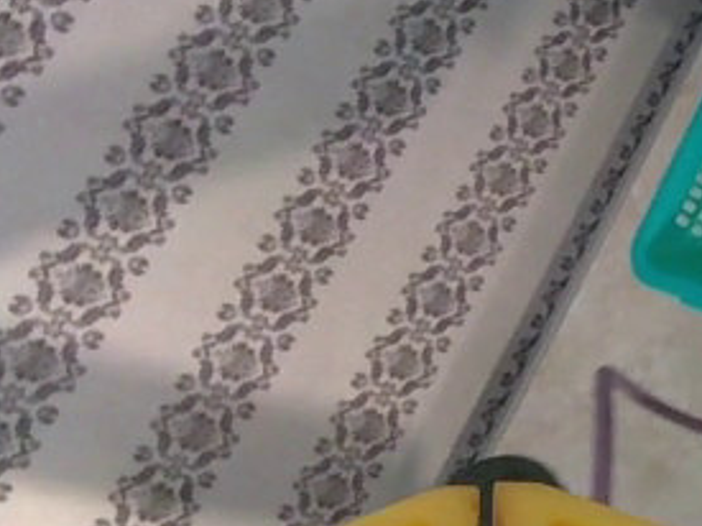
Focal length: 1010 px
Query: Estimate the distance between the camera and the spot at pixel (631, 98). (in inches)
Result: ~36.1 inches
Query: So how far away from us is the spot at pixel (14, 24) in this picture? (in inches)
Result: ~26.7 inches
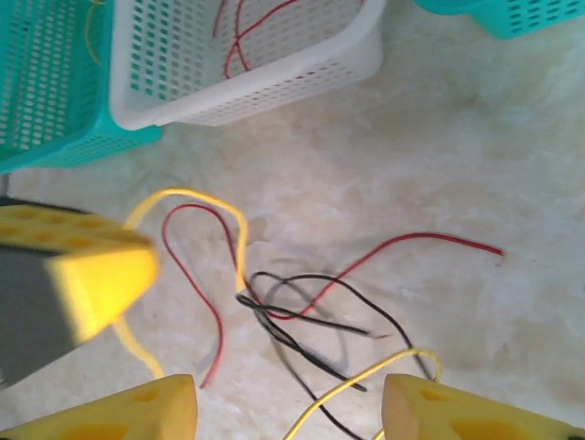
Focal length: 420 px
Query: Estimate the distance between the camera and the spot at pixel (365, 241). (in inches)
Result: ~13.5 inches
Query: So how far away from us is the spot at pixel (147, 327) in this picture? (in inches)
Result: ~18.1 inches
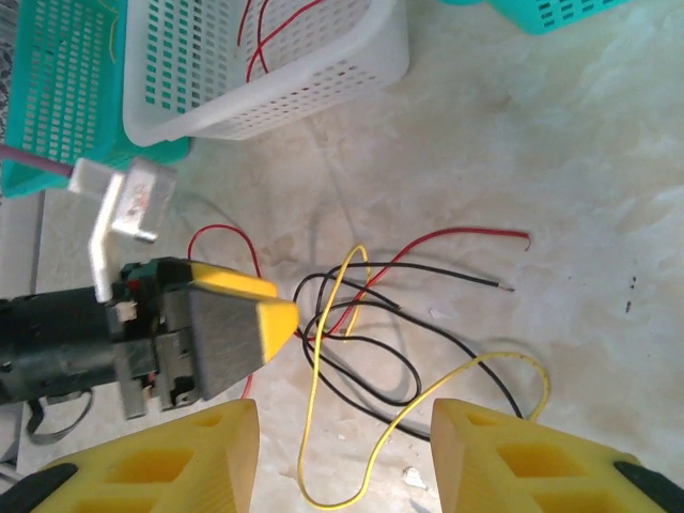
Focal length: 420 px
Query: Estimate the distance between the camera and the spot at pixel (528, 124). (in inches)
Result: ~11.0 inches
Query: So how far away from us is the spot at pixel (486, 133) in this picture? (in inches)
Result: ~11.6 inches
